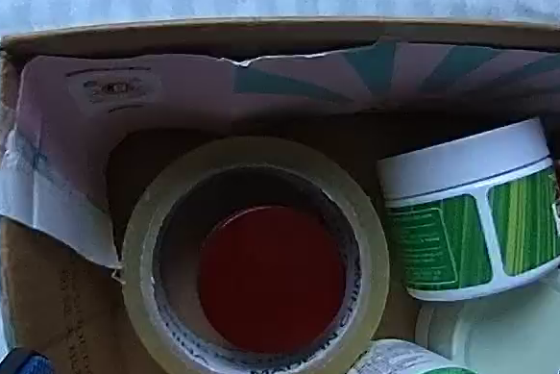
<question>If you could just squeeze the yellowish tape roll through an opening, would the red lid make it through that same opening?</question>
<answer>Yes.</answer>
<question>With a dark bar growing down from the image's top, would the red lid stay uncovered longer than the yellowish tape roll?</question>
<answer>Yes.</answer>
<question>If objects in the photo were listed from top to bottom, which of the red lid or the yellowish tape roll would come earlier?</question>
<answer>The yellowish tape roll.</answer>
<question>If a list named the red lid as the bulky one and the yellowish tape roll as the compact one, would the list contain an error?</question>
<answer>Yes.</answer>
